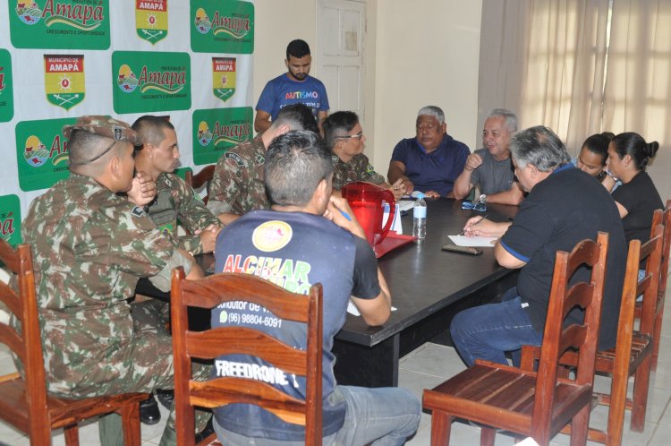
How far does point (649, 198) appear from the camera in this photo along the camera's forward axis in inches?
134

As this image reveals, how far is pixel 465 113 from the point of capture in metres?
6.49

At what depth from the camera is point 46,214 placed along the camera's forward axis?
6.56 feet

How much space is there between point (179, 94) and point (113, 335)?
2.87 meters

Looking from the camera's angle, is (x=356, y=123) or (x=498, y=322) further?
(x=356, y=123)

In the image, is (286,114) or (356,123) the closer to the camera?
(286,114)

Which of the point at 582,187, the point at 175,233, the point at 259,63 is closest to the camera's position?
the point at 582,187

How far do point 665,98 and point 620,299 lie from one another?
12.8 ft

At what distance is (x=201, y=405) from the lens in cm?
174

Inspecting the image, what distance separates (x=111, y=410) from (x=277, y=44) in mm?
3931

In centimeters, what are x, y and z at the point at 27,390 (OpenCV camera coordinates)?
(-80, 43, 195)

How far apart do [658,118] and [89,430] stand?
15.9 feet

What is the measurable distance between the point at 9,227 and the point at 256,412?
2537 mm

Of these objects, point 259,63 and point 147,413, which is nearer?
point 147,413

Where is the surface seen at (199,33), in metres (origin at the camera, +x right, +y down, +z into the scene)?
(-0.87, -1.21, 4.81)

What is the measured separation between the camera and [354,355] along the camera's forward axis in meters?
2.24

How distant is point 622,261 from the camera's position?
2514 millimetres

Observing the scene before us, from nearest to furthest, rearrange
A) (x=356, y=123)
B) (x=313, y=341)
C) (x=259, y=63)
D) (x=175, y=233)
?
(x=313, y=341) → (x=175, y=233) → (x=356, y=123) → (x=259, y=63)

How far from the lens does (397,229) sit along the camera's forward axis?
3.09m

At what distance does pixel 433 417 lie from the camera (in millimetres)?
2197

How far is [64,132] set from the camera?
2166 millimetres

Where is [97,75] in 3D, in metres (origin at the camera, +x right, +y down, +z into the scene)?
(-1.29, -0.80, 4.10)

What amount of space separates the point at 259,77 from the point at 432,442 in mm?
3748
